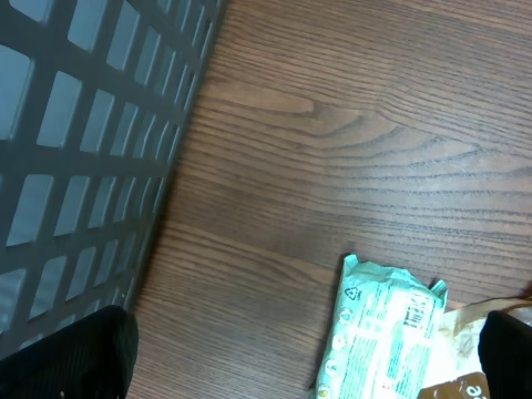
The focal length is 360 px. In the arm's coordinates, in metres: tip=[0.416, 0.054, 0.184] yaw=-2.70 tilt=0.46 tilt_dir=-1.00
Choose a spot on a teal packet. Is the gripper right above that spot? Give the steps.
Teal packet: pixel (388, 310)
Where the gripper would land: (316, 243)
Gap right in the image ~ 0.053 m
Gap up in the image ~ -0.045 m
Image right, in the arm's axes = (cos(yaw), sin(yaw)) = (cos(-2.70), sin(-2.70)) = (-0.904, -0.427)
Image up, in the arm's axes = (-sin(yaw), cos(yaw)) = (0.427, -0.904)
Move = gap right * image right + gap up * image up = 0.053 * (-0.904, -0.427) + (-0.045) * (0.427, -0.904) = (-0.067, 0.018) m
Target = tip + move = (0.416, 0.054) + (-0.067, 0.018) = (0.349, 0.072) m
Distance to move = sqrt((-0.067)**2 + 0.018**2) = 0.069 m
Lined up (within 0.02 m)? 0.069 >= 0.02, so no
